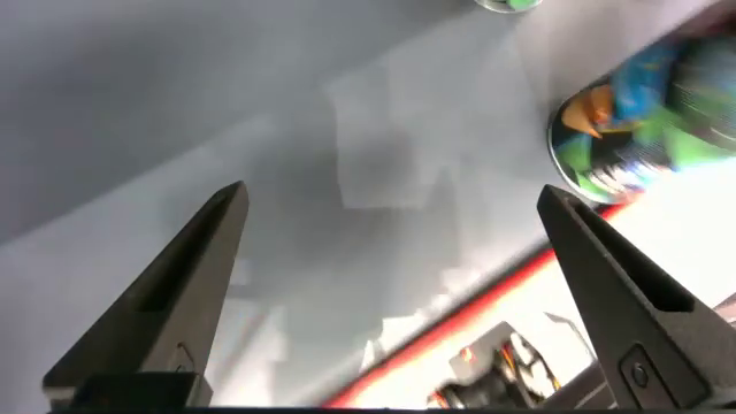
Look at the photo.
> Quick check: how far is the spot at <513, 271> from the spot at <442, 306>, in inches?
1.8 in
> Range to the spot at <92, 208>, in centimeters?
18.8 cm
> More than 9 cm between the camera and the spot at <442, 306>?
Yes
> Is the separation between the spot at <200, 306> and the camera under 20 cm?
Yes
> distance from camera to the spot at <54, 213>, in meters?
0.186 m
